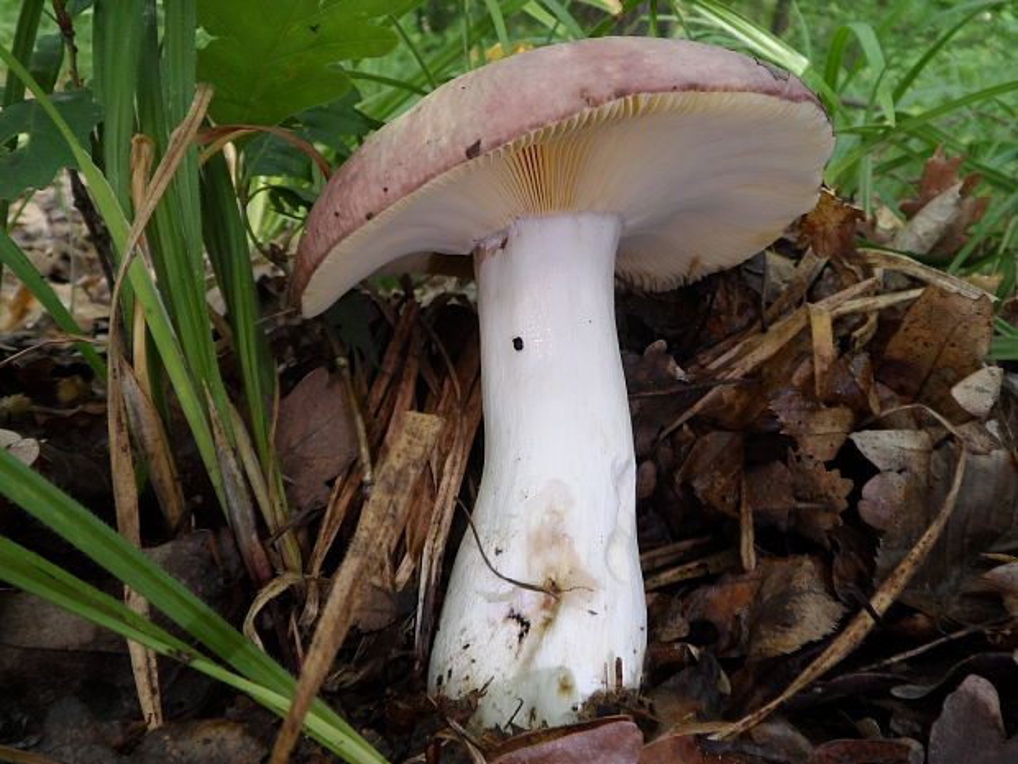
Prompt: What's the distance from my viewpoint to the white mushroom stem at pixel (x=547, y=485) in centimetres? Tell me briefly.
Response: It's roughly 20.4 cm from the lens.

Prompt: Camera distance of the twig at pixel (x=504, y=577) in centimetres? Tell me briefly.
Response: I'd estimate 19.8 cm.

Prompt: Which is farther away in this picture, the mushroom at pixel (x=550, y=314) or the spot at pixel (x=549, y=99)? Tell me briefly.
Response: The mushroom at pixel (x=550, y=314) is more distant.

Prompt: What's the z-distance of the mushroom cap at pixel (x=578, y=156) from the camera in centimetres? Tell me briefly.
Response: I'd say 20.2 cm.

